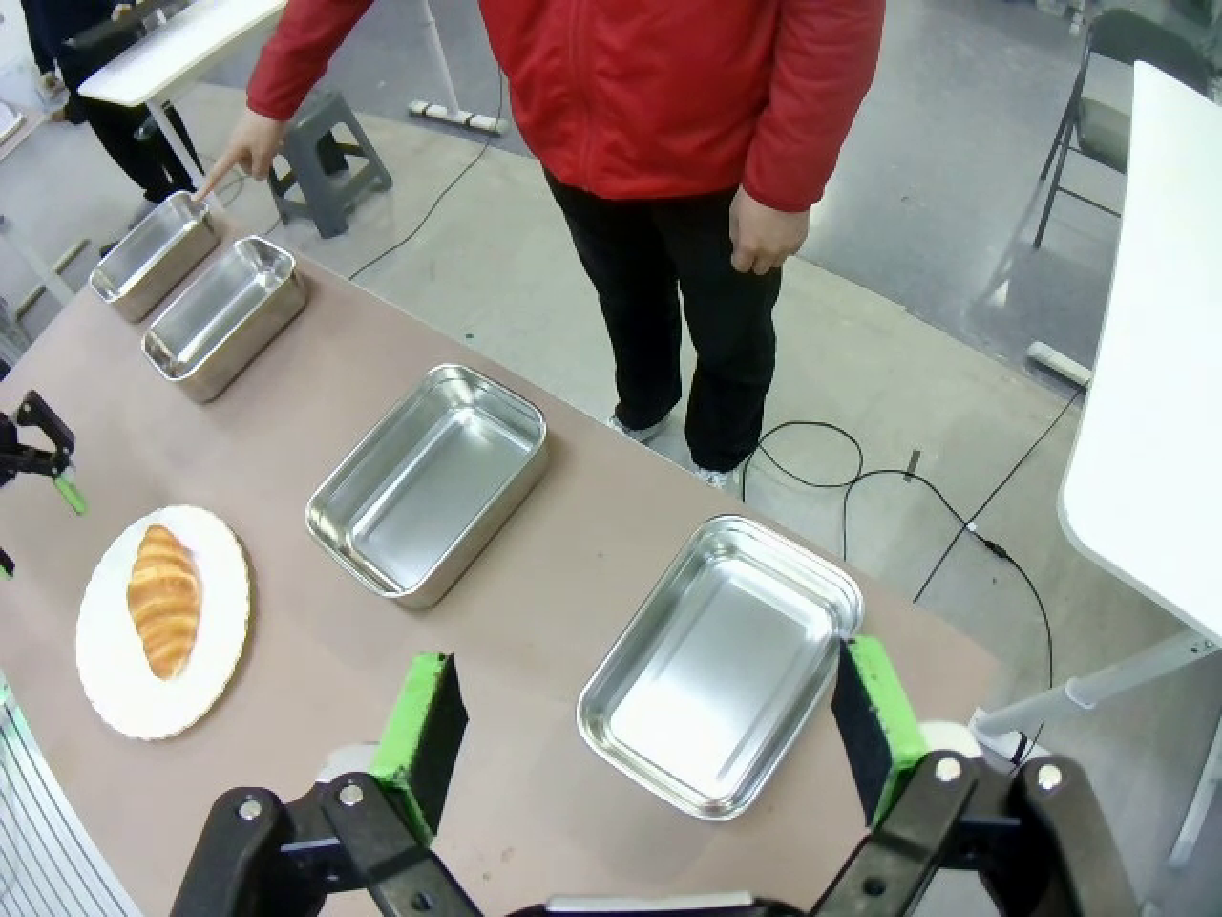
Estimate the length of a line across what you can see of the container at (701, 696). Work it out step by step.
Physical span ≈ 13.2 cm
Edge pixels: (640, 610), (804, 720)
Span in pixels = √((804 − 640)² + (720 − 610)²) = 197 px
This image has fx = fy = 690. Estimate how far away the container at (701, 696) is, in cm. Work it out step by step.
Depth = focal length × physical span / span in pixels = 690 × 13.2 / 197 = 46.2 cm
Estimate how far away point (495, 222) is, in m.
2.062
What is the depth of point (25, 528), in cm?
60.1
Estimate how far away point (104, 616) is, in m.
0.528
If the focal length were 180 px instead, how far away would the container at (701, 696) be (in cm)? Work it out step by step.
Depth = focal length × physical span / span in pixels = 180 × 13.2 / 197 = 12.1 cm
